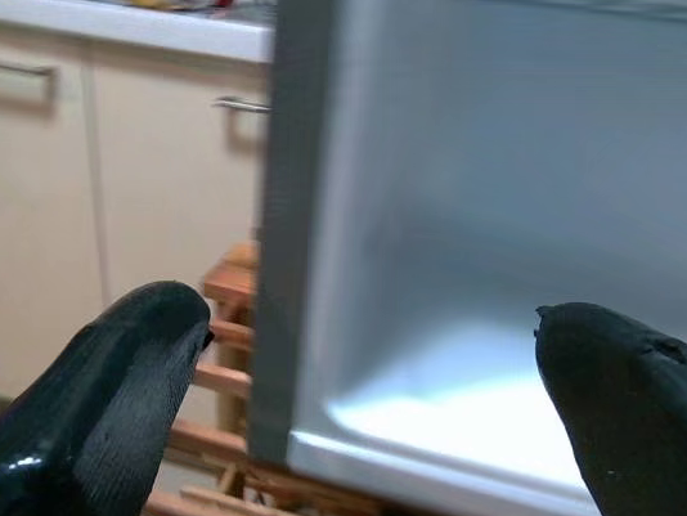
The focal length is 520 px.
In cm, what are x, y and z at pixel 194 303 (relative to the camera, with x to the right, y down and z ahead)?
(-2.9, 0.9, 10.0)

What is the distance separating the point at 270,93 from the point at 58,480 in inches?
5.37

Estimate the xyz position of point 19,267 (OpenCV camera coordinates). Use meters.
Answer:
(-0.534, 0.015, 0.836)

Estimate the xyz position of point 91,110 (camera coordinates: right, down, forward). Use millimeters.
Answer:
(-327, -192, 665)

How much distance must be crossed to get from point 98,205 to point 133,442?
742 mm

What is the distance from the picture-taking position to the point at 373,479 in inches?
8.82

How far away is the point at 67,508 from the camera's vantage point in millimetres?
58

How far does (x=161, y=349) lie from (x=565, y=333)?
6.9 centimetres

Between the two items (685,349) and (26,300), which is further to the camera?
(26,300)

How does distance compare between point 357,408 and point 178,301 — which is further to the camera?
point 357,408

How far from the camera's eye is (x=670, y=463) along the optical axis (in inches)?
2.60

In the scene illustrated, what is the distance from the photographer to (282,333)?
0.21 m

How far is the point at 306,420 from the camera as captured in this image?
0.22 m

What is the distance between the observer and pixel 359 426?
22.7 centimetres

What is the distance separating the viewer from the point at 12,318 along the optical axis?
35.49 inches

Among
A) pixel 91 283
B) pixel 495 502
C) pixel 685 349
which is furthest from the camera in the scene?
pixel 91 283

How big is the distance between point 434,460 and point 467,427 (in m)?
0.03

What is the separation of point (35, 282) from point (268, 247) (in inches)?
32.08

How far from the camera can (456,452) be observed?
0.22 metres

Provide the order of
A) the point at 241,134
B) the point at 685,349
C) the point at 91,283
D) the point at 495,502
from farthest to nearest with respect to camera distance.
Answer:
the point at 91,283 → the point at 241,134 → the point at 495,502 → the point at 685,349

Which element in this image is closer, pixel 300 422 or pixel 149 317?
pixel 149 317

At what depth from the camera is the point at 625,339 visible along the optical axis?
7.7cm
